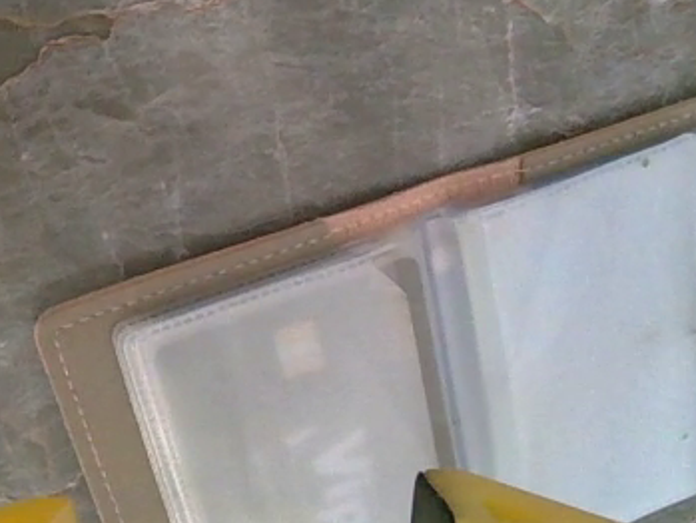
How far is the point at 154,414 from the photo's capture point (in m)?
0.149

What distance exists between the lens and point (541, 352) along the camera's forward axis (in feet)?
0.577

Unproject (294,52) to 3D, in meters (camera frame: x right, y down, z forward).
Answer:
(-0.010, -0.038, 0.143)

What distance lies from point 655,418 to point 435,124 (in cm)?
9.0

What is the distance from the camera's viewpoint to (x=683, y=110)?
7.11 inches

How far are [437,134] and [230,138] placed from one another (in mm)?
43

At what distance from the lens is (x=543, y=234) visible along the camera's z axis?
0.165 m

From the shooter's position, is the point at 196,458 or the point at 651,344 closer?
the point at 196,458

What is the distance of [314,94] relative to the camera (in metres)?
0.147

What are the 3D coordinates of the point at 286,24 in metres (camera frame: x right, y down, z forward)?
(-0.011, -0.043, 0.141)

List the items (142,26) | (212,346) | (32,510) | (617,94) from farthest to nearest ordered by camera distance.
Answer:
(617,94), (212,346), (142,26), (32,510)

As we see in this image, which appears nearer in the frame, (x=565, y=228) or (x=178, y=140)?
(x=178, y=140)

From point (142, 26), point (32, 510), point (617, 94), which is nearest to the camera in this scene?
point (32, 510)

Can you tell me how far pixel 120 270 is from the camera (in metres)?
0.143

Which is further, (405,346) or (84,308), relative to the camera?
(405,346)

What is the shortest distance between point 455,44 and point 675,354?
0.295 ft

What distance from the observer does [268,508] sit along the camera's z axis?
0.559ft

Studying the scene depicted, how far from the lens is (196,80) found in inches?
5.41

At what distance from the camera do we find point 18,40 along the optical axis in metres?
0.123

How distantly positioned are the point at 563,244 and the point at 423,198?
0.098ft

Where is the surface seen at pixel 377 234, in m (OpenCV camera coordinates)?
(0.006, -0.006, 0.161)

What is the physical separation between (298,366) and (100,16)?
0.078 m

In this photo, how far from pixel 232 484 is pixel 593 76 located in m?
0.114
